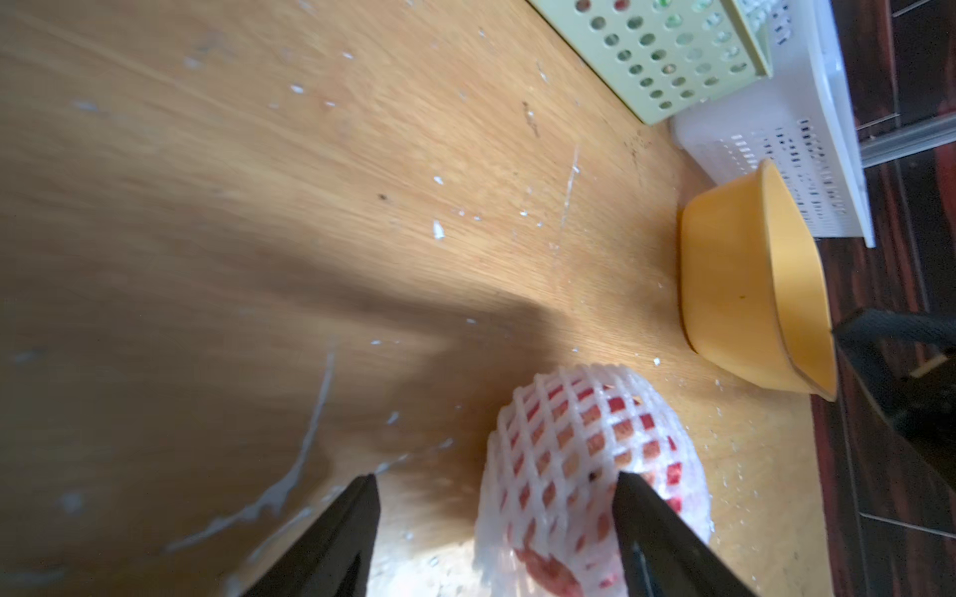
1. In this picture, the yellow tub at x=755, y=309 is left of the gripper or right? Reply in plain English.
Right for the yellow tub.
2. In this picture, the green basket at x=675, y=52 is left of the gripper or right? Reply in plain English.
Right for the green basket at x=675, y=52.
3. In this picture, the white basket at x=784, y=121 is left of the gripper or right? Reply in plain English.
Right for the white basket at x=784, y=121.
4. How far should the end effector advance along its axis to be level with the green basket at x=675, y=52? Reply in plain English.
Something like 18.4 cm.
5. In the gripper's own coordinates, how far up or down is the green basket at x=675, y=52 from its approach axis? Reply in plain English.
Just 12.3 cm up.
6. How far ahead of your fingertips is the yellow tub, counting only the way the gripper faces? Reply in plain English.
14.0 cm from the fingertips.
7. Need depth of the white basket at x=784, y=121 from the camera. Reply in plain English.
About 24.2 cm from the camera.
